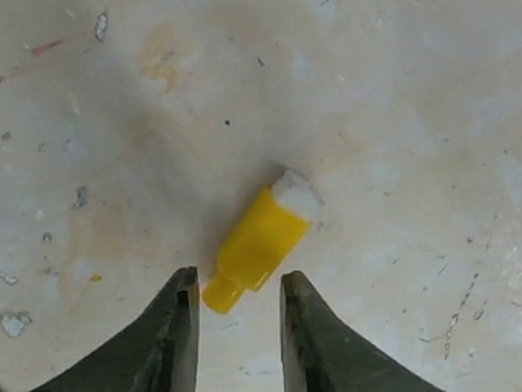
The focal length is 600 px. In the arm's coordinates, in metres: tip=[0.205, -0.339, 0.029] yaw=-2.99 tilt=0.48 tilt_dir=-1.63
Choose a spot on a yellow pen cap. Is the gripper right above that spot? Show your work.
Yellow pen cap: pixel (261, 243)
Going straight down, the gripper lands at: (239, 275)
Gap right in the image ≈ 0.006 m
Gap up in the image ≈ 0.009 m
Image right, in the arm's axes = (cos(yaw), sin(yaw)) = (cos(-2.99), sin(-2.99)) = (-0.989, -0.151)
Image up, in the arm's axes = (-sin(yaw), cos(yaw)) = (0.151, -0.989)
Move = gap right * image right + gap up * image up = 0.006 * (-0.989, -0.151) + 0.009 * (0.151, -0.989) = (-0.005, -0.010) m
Target = tip + move = (0.205, -0.339) + (-0.005, -0.010) = (0.200, -0.349) m
Distance to move = sqrt((-0.005)^2 + (-0.010)^2) = 0.011 m
Lined up (within 0.02 m)? 0.011 < 0.02, so yes
